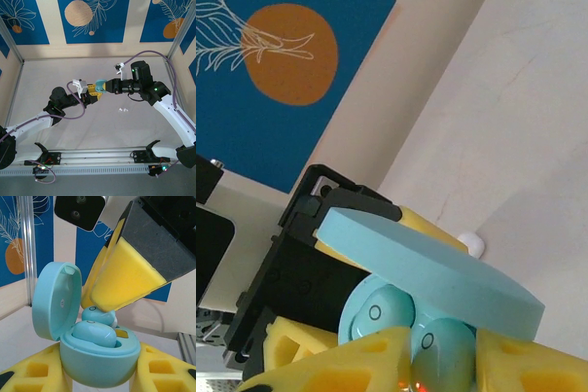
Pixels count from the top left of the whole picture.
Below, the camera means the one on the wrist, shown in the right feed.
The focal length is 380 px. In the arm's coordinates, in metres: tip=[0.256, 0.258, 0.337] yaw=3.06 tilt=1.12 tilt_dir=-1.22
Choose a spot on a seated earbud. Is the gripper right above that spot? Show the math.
Seated earbud: pixel (378, 315)
Where the gripper would land: (444, 345)
Error right in the picture: about -0.020 m
Error up in the picture: about 0.008 m
Picture right, in the arm's axes = (cos(yaw), sin(yaw)) = (cos(3.06), sin(3.06)) = (-0.997, 0.082)
Picture up, in the arm's axes = (-sin(yaw), cos(yaw)) = (-0.082, -0.997)
Move = error right * picture right + error up * picture up = -0.020 * (-0.997, 0.082) + 0.008 * (-0.082, -0.997) = (0.019, -0.010) m
New position = tip + move = (0.256, 0.258) + (0.019, -0.010) = (0.275, 0.248) m
Distance to move = sqrt(0.019^2 + (-0.010)^2) = 0.021 m
Lined up (within 0.02 m)? 0.021 >= 0.02, so no
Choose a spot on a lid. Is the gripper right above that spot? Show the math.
Lid: pixel (431, 276)
Where the gripper would land: (444, 345)
Error right in the picture: about 0.012 m, after correcting for the viewing angle (in raw pixels, the point is left of the landing spot)
Error up in the picture: about 0.010 m
Picture right, in the arm's axes = (cos(yaw), sin(yaw)) = (cos(3.06), sin(3.06)) = (-0.997, 0.082)
Picture up, in the arm's axes = (-sin(yaw), cos(yaw)) = (-0.082, -0.997)
Move = error right * picture right + error up * picture up = 0.012 * (-0.997, 0.082) + 0.010 * (-0.082, -0.997) = (-0.013, -0.009) m
New position = tip + move = (0.256, 0.258) + (-0.013, -0.009) = (0.243, 0.249) m
Distance to move = sqrt((-0.013)^2 + (-0.009)^2) = 0.016 m
Lined up (within 0.02 m)? 0.016 < 0.02, so yes
